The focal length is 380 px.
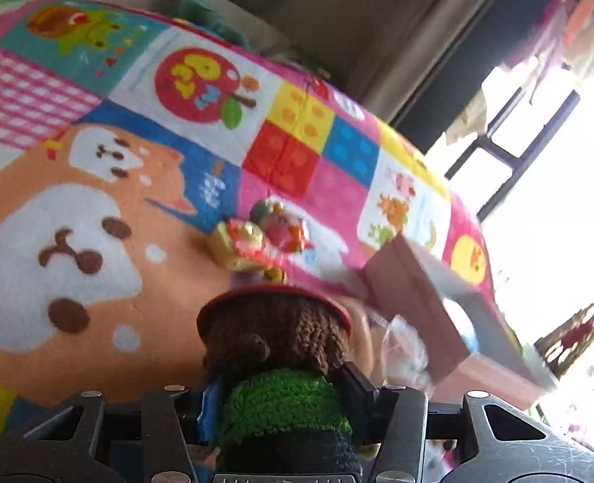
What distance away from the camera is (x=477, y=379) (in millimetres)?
300

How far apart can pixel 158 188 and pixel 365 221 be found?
34.7cm

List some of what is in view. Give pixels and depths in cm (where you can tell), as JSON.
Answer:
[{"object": "bright window", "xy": [586, 171]}, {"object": "crocheted doll", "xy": [275, 334], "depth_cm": 12.9}]

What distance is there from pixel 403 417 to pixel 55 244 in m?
0.201

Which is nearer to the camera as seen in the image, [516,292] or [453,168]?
[516,292]

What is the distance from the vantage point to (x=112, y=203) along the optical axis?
25.2 centimetres

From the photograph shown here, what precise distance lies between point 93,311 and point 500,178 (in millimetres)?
3182

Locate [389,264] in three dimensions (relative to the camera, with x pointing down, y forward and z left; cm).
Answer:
(2.5, 42.7, -10.6)

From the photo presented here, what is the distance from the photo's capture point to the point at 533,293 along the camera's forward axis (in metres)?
2.255

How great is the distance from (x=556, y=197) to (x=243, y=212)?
274.5cm

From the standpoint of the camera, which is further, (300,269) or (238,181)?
(238,181)

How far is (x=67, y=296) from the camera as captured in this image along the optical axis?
16.9 cm

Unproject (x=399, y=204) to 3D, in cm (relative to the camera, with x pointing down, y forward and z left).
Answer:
(-6.4, 62.1, -17.1)

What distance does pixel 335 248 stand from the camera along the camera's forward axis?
46.0 cm

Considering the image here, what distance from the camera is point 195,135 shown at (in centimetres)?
45.8

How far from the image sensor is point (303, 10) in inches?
47.24

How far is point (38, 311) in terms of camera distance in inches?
5.94

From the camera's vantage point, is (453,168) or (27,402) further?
(453,168)
